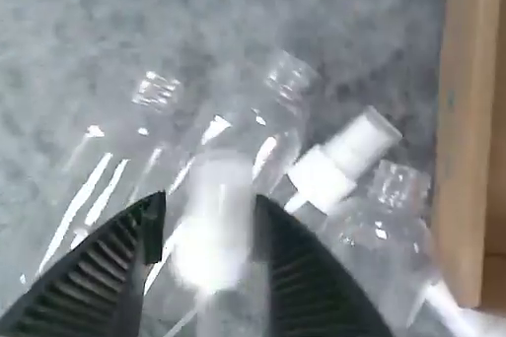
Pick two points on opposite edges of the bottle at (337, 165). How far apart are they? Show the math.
Actual size: about 2.3 cm
Opposite edges: (315, 145), (356, 182)
Size in the image = sqrt((356 - 315)^2 + (182 - 145)^2) = 55 px
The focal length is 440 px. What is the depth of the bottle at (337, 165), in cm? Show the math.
Distance = focal length * actual size / size in the image = 440 * 2.3 / 55 = 18.4 cm
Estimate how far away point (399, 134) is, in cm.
18.4
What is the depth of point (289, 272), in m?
0.100
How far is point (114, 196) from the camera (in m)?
0.226
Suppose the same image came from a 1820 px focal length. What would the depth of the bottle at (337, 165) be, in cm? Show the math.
Distance = focal length * actual size / size in the image = 1820 * 2.3 / 55 = 76.1 cm
